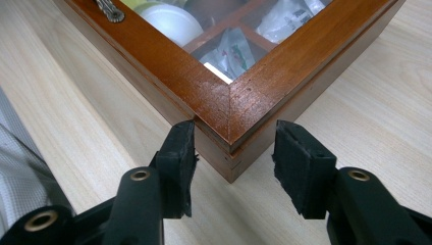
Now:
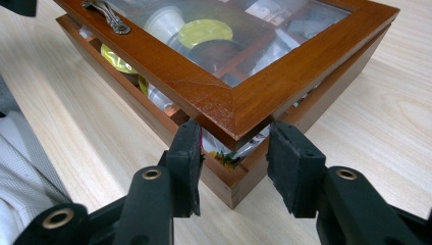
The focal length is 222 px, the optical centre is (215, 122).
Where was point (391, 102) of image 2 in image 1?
[411, 70]
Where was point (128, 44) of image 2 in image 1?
moved
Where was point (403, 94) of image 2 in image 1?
[425, 62]
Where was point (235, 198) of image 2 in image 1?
[235, 171]
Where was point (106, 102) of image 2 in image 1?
[89, 63]
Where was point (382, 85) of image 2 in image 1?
[401, 51]
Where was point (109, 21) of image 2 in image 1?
moved
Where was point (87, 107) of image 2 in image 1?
[67, 69]
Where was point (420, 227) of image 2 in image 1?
on the gripper
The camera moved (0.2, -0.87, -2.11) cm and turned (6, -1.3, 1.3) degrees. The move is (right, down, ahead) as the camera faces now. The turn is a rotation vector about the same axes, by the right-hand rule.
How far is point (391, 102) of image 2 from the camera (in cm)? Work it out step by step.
Match in image 1: (411, 70)
Lens distortion: small
With the camera's turn undone = (411, 70) rotated by (-6, 1.3, -1.3) degrees = (415, 89)
Disparity in x = 415 - 391 = 24 px
Pixels from centre = 415 - 215 = 200 px
Depth = (focal length * move right - pixels from centre * move ahead) / disparity = (222 * 0.2 - 200 * (-2.11)) / 24 = (44.4 - (-422)) / 24 = 466.4 / 24 = 19.4 cm
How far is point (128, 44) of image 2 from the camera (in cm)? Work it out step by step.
Match in image 1: it moved, so can't triangulate
Depth ≈ 15.2 cm
